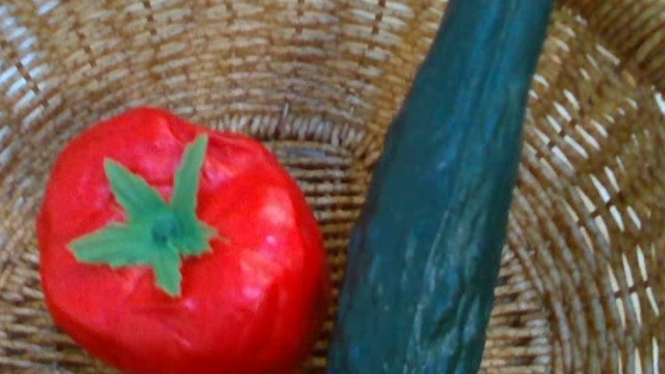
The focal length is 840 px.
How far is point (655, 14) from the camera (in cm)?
19.4
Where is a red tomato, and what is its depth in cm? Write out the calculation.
Position in the image: (205, 307)
Endpoints: (41, 212), (327, 303)
Span in the image = sqrt((327 - 41)^2 + (303 - 212)^2) = 300 px
True span: about 7.5 cm
Distance = focal length * true span / span in the image = 840 * 7.5 / 300 = 21.0 cm
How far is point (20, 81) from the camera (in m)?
0.258
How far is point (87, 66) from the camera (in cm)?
26.3
